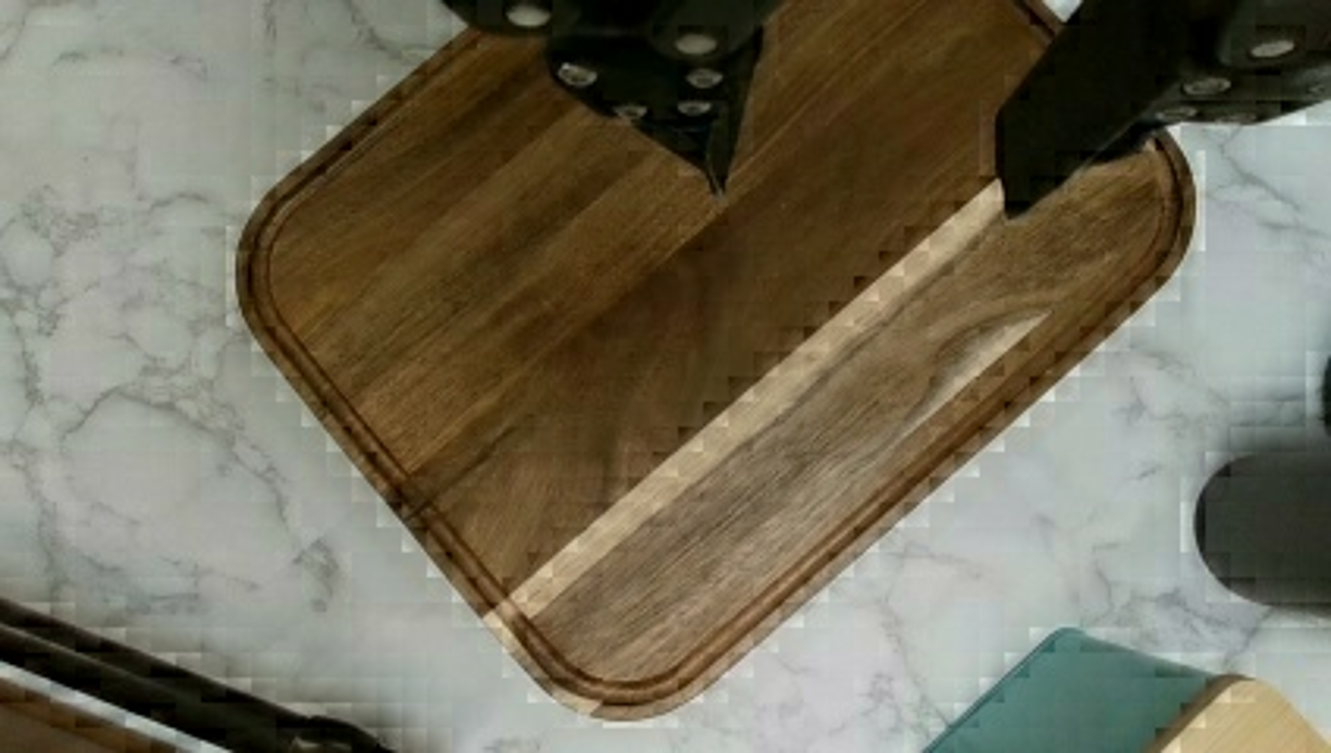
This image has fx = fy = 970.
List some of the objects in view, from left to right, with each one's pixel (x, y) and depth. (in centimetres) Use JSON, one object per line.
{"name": "black metal rod", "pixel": [199, 707], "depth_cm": 37.1}
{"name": "wooden cutting board", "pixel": [635, 415], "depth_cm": 44.7}
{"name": "teal box", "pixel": [1075, 691], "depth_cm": 39.0}
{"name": "black cylindrical object", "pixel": [1263, 522], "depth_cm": 39.8}

